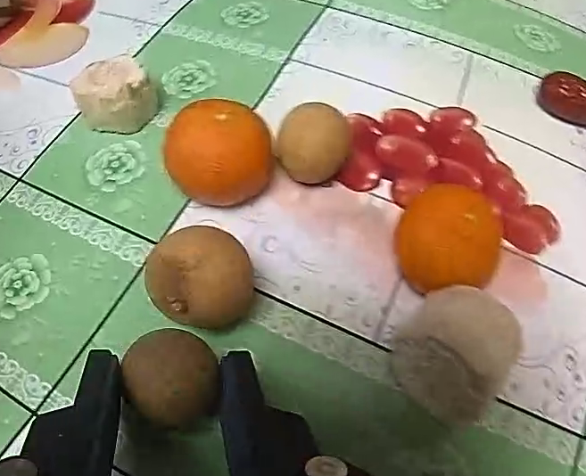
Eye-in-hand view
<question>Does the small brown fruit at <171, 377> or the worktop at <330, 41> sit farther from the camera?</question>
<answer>worktop</answer>
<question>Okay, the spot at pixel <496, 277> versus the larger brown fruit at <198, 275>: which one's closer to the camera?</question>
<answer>larger brown fruit at <198, 275></answer>
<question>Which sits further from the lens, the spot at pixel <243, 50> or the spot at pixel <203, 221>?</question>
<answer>spot at pixel <243, 50></answer>
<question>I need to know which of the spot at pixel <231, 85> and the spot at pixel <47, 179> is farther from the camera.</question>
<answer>spot at pixel <231, 85></answer>
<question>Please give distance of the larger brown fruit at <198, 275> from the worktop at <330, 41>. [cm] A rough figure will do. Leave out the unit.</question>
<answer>13</answer>
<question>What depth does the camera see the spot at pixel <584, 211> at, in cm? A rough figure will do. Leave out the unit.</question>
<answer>17</answer>
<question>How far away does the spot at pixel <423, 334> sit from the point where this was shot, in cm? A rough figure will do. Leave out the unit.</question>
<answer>12</answer>
